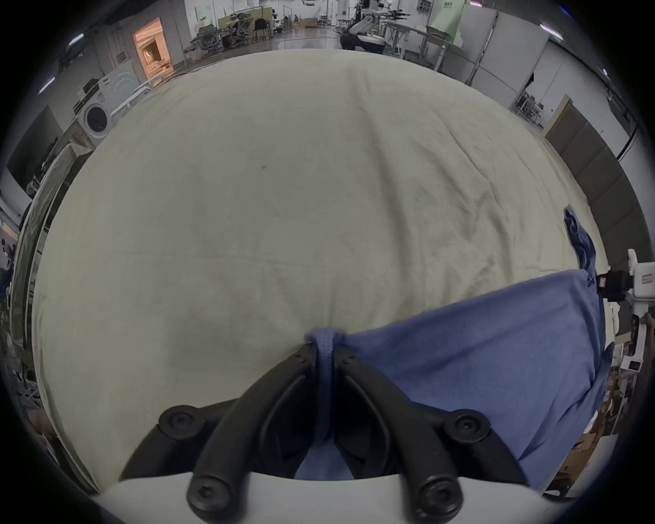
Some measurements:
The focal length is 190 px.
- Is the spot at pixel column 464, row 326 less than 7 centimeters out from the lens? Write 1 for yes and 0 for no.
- 0
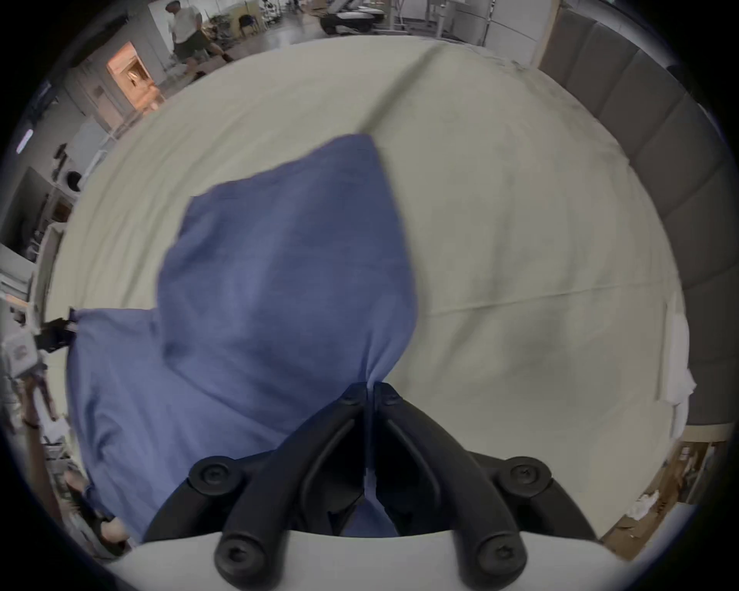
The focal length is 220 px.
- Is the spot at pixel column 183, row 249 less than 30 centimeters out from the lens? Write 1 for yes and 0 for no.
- 1
